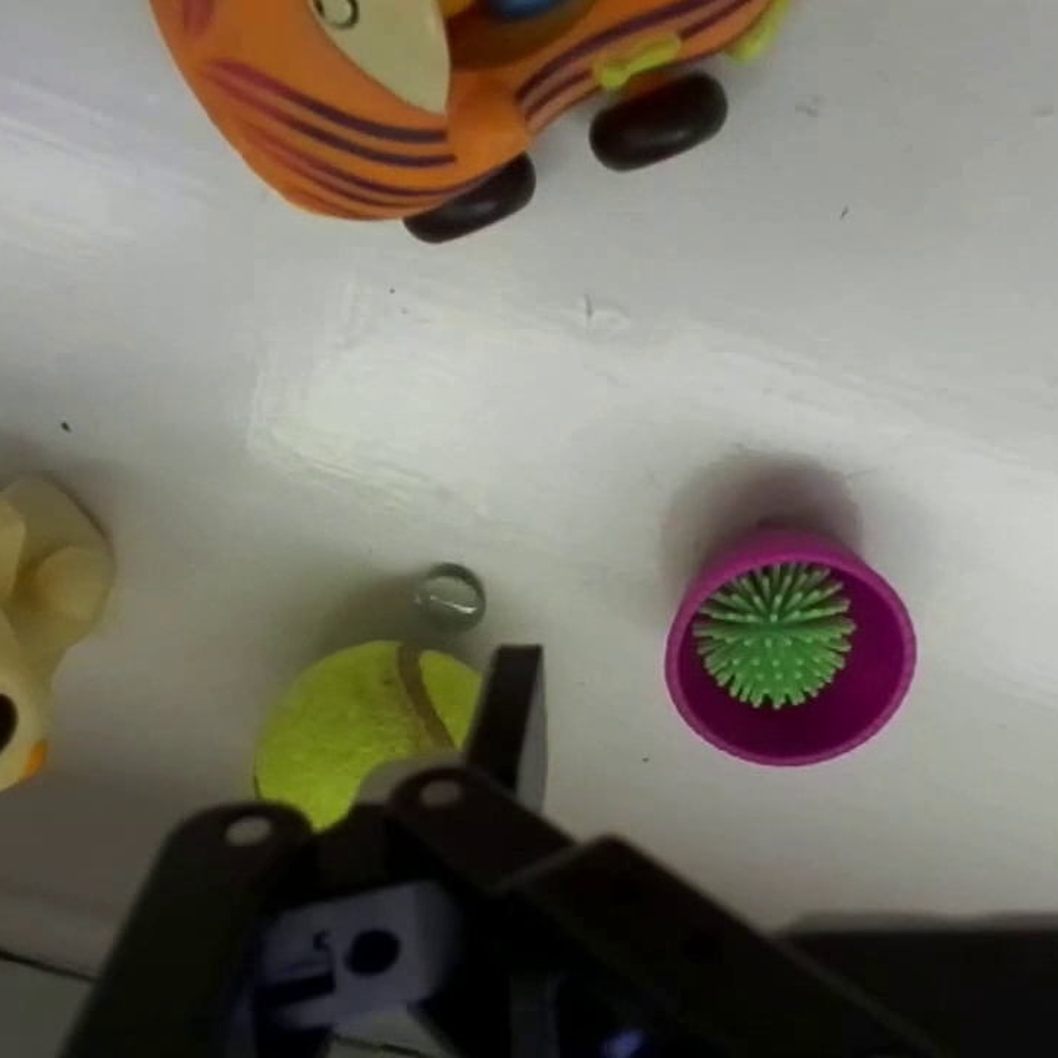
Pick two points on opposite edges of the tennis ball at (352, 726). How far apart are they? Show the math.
Physical size ~ 5.6 cm
Endpoints: (252, 786), (461, 663)
Size in the image = sqrt((461 - 252)**2 + (786 - 663)**2) = 243 px
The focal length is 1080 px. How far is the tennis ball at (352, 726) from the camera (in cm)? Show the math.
Depth = focal length * physical size / size in the image = 1080 * 5.6 / 243 = 24.9 cm
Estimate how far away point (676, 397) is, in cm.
26.0
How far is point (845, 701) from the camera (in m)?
0.27
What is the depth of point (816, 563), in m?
0.26
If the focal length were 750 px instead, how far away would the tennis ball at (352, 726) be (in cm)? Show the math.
Depth = focal length * physical size / size in the image = 750 * 5.6 / 243 = 17.3 cm
